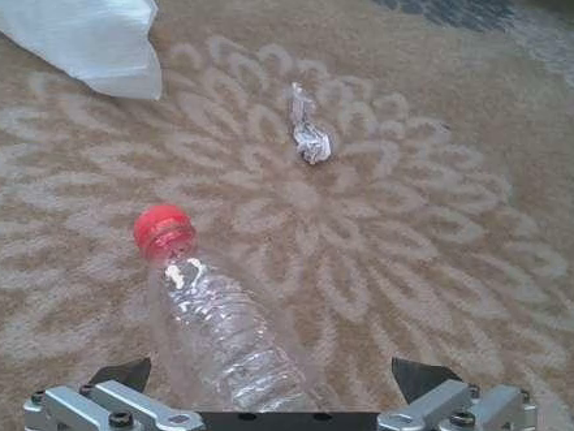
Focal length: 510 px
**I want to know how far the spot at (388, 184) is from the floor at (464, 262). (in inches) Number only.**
3

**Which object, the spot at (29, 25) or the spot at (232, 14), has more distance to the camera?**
spot at (232, 14)

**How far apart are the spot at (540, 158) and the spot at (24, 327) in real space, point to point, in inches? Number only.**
20

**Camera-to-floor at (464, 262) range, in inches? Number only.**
15

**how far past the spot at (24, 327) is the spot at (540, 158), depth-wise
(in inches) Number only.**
11

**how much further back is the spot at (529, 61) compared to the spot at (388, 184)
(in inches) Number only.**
11

